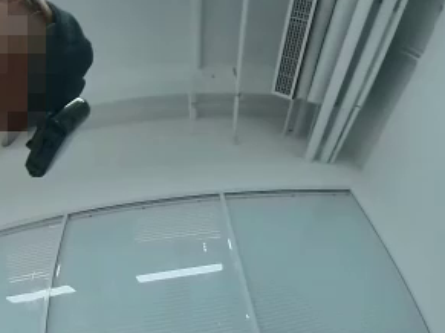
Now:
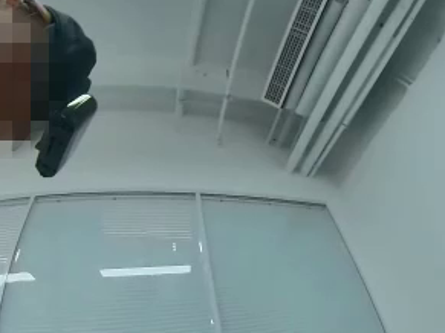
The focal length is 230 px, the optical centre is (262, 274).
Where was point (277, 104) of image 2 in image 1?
[288, 95]
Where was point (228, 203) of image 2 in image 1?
[252, 200]
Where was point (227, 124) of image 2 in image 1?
[241, 121]
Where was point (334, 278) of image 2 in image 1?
[364, 264]
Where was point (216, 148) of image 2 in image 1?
[234, 147]
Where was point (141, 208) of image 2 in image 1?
[169, 214]
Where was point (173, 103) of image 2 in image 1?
[186, 108]
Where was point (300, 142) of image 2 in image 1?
[316, 130]
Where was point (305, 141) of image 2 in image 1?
[321, 128]
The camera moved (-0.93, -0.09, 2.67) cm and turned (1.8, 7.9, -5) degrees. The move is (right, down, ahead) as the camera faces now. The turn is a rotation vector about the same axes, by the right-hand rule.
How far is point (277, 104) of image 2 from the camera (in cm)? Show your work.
Same point in image 1: (288, 95)
Lens distortion: too large to triangulate
Depth by eye ≈ 155.2 cm
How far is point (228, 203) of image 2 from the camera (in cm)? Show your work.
Same point in image 1: (252, 200)
Lens distortion: small
With the camera's turn undone = (252, 200) rotated by (-1.8, -7.9, 5) degrees = (226, 205)
Disparity in x = 226 - 228 = -2 px, too small to triangulate
Depth by eye ≈ 158.4 cm
